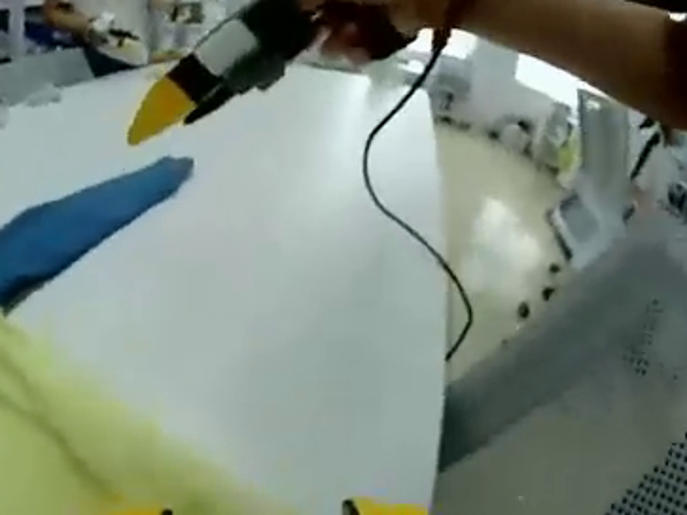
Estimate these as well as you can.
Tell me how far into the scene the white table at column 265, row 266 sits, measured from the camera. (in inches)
12.2 in.
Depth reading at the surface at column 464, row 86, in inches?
196.0 in.
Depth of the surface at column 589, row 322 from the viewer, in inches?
6.7 in.
